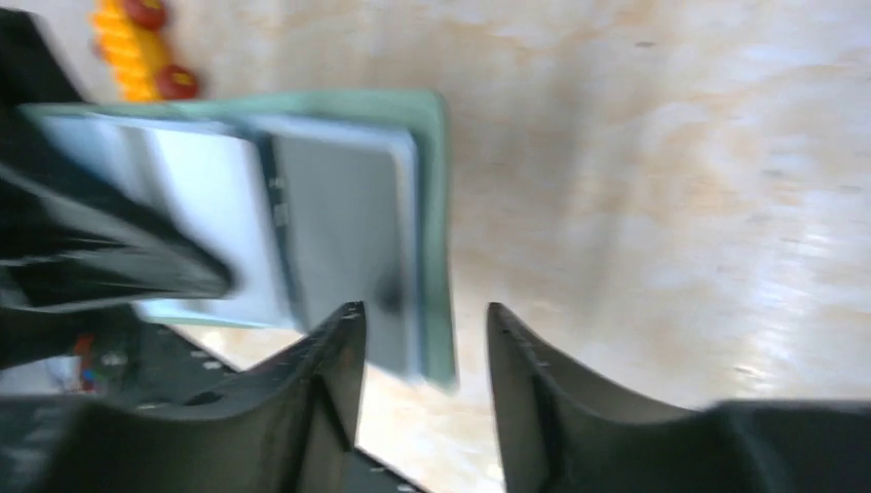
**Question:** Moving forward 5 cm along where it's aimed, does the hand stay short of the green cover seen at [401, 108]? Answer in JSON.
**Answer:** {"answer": false}

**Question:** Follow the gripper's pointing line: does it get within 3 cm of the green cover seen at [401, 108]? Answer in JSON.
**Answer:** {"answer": false}

